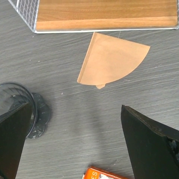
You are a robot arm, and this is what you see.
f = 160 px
How far is the folded coffee filter seen at (111, 59) from where the fingertips are? Give it in cm. Format: JSON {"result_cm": 20}
How far is the dripper seen at (7, 102) from where the fingertips are? Give it in cm. Format: JSON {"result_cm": 20}
